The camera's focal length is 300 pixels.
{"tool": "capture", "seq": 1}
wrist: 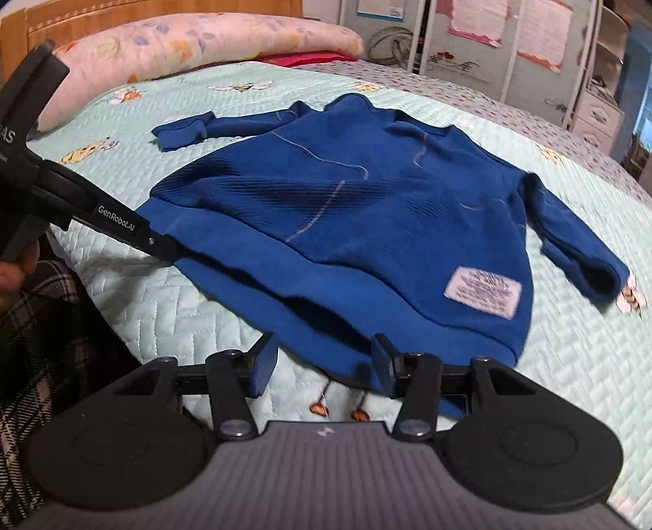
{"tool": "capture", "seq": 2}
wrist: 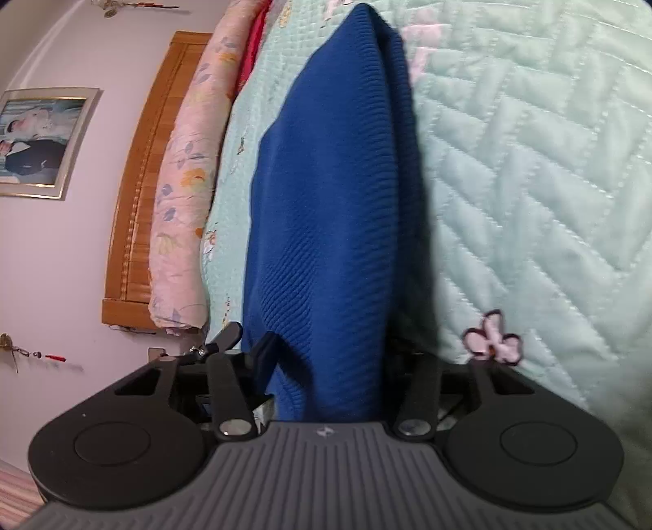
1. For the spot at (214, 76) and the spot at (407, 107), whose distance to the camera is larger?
spot at (214, 76)
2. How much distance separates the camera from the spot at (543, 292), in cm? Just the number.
8.1
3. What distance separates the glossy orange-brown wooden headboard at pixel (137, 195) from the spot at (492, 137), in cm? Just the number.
154.1
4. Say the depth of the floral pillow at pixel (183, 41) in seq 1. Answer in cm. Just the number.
69.3
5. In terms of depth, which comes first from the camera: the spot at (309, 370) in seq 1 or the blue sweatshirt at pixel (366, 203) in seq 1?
spot at (309, 370) in seq 1
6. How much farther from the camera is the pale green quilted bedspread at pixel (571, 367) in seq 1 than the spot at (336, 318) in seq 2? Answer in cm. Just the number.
6.9
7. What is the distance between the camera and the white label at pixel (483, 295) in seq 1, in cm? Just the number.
21.0
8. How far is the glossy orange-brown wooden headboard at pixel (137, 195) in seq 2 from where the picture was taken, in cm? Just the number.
124.8
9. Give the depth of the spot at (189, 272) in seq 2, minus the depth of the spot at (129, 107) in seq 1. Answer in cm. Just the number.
37.0
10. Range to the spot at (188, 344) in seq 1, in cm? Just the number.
18.0
